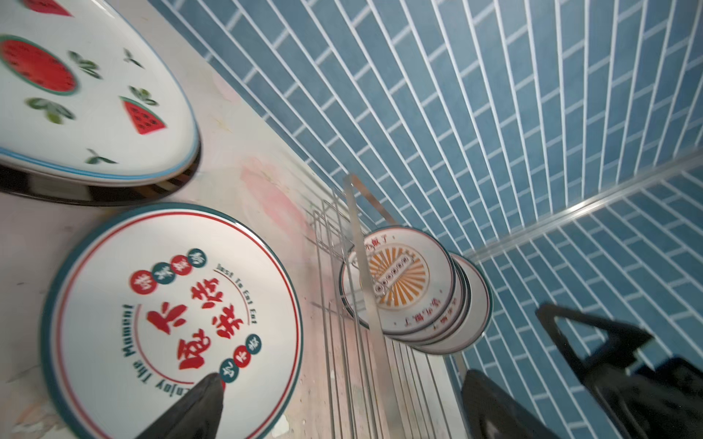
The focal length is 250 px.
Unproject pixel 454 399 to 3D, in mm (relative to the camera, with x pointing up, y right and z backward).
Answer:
(-399, 303, -658)

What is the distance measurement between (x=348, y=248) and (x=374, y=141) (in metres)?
0.23

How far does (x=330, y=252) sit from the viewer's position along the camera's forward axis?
1.501 ft

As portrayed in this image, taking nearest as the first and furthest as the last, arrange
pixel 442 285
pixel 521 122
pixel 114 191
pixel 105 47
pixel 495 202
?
1. pixel 114 191
2. pixel 105 47
3. pixel 442 285
4. pixel 521 122
5. pixel 495 202

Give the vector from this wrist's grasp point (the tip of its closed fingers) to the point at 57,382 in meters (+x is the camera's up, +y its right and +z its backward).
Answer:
(-0.018, -0.148, -0.033)

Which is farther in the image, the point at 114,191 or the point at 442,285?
the point at 442,285

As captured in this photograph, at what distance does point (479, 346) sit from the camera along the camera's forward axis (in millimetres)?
763

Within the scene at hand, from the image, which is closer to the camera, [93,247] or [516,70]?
[93,247]

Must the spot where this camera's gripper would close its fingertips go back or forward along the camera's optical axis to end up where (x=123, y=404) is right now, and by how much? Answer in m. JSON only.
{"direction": "forward", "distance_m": 0.061}

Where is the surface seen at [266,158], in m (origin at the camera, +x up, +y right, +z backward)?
(0.130, -0.130, -0.424)

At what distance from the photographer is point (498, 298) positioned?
0.79 metres

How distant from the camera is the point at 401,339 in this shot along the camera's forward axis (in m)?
0.38

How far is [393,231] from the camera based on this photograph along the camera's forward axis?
443 millimetres

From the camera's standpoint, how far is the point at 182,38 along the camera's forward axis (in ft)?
1.24

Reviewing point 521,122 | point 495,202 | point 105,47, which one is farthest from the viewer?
point 495,202

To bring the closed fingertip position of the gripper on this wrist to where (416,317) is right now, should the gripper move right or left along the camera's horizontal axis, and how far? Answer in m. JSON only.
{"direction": "right", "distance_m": 0.108}

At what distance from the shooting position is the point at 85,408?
0.13 m

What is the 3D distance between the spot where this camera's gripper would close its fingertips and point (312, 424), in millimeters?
223

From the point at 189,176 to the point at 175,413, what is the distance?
23.0 cm

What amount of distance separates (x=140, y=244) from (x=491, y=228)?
90.2 centimetres

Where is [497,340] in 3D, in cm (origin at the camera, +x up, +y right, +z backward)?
(-28.3, 47.1, -74.3)

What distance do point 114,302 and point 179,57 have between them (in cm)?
35.0

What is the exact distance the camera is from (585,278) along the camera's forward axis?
2.238ft

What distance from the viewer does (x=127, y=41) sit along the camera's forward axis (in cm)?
24.2

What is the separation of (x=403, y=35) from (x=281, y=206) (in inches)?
13.65

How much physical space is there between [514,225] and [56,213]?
998mm

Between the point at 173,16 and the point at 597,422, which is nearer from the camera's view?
the point at 173,16
